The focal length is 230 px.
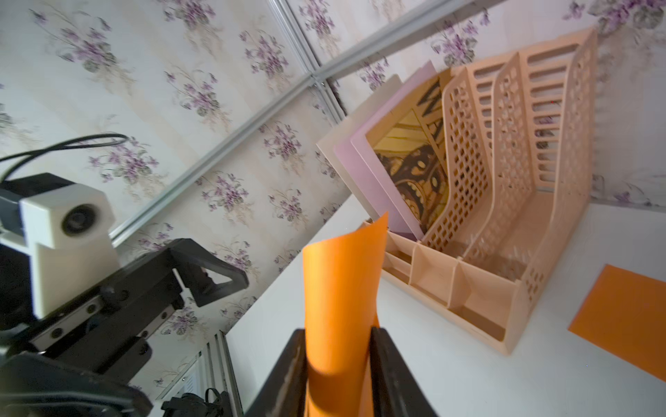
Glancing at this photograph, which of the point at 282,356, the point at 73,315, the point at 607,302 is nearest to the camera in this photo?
the point at 282,356

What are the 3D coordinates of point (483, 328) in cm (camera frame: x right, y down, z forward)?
(22.9, 17.6, 36.3)

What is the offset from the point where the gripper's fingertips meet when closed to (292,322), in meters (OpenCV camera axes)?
(-0.112, 0.226, 0.509)

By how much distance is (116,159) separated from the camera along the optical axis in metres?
0.55

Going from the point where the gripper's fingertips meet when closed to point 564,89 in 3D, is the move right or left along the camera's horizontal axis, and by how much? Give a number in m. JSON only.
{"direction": "right", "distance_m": 0.272}

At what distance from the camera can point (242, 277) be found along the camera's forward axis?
0.23 m

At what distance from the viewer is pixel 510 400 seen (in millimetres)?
305

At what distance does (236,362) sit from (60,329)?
0.57 meters

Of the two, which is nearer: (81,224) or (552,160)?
(81,224)

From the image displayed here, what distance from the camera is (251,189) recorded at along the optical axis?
74.0 cm

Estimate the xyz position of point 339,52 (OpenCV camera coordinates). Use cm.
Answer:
(1.1, -41.6, 67.7)

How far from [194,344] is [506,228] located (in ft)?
2.92

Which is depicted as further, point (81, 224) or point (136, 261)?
point (136, 261)

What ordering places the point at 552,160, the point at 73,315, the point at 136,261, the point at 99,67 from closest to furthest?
the point at 73,315 < the point at 136,261 < the point at 552,160 < the point at 99,67

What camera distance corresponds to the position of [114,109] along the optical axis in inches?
21.26

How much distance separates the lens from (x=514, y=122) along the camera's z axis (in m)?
0.39

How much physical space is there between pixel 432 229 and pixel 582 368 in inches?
9.89

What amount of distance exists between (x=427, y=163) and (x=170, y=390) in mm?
907

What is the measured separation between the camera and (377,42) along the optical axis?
0.52 m

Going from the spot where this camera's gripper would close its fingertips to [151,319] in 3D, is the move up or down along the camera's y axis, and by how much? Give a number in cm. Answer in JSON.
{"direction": "down", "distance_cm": 3.7}

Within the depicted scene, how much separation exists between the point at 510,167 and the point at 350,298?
460mm

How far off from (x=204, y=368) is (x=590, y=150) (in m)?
0.97

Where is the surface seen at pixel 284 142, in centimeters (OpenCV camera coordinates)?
(-16.8, -19.9, 77.3)

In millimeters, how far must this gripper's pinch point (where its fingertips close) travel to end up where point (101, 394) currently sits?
144

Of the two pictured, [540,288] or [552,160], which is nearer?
[540,288]

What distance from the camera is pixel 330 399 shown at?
0.07 meters

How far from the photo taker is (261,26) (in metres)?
0.68
